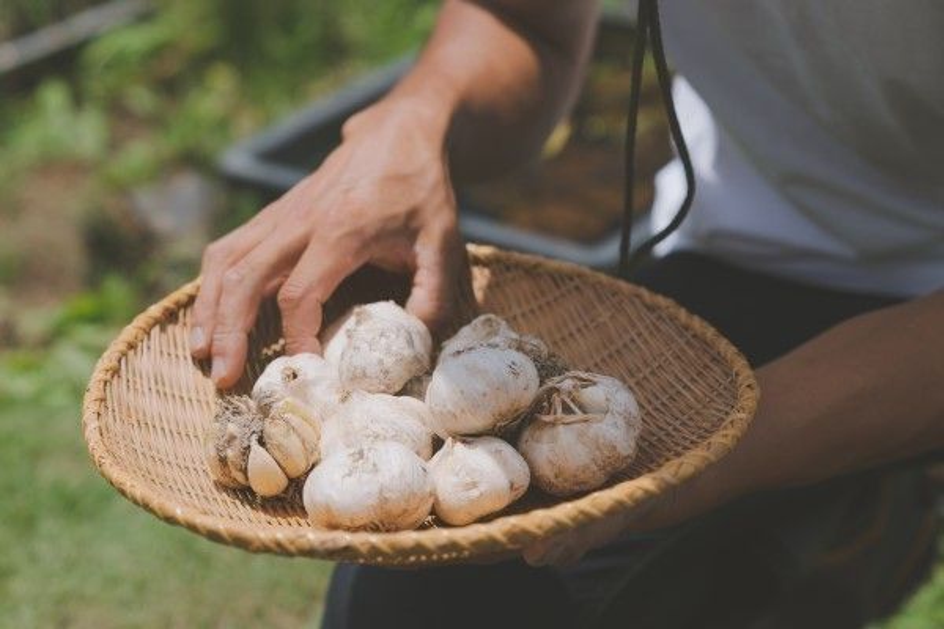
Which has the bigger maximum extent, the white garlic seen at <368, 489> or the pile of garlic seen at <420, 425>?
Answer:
pile of garlic
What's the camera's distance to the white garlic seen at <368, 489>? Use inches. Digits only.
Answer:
34.0
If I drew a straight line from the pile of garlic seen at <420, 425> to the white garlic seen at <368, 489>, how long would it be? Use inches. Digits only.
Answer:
3.3
